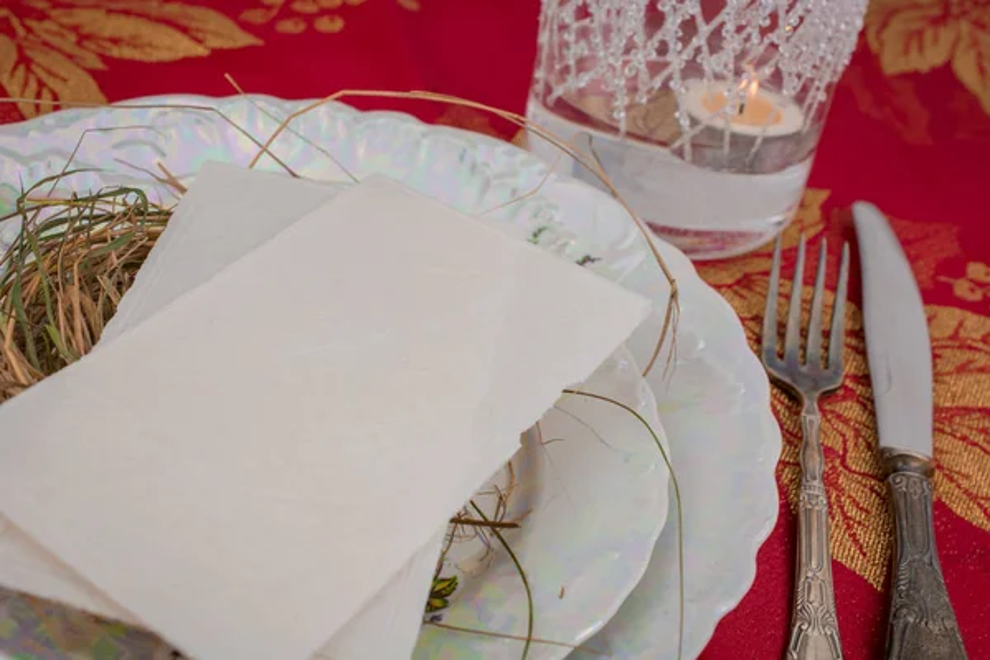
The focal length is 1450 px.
Set the gripper width for the knife blade seen at (893, 337): how wide is it? I need it in centimeters.
1.9
What's the physical length of the lit candle seen at (741, 109)? I need it in centimeters.
4.1
Estimate the fork tine seen at (794, 311)'s real width, not how big it looks in the image. I need it in centimeters.
0.4
What is the depth value of the knife blade seen at (893, 337)? I need it in centimeters.
46.6
In the actual world, the fork tine seen at (794, 311) is how far from the lit candle seen at (741, 109)? I need it in centimeters.
7.2
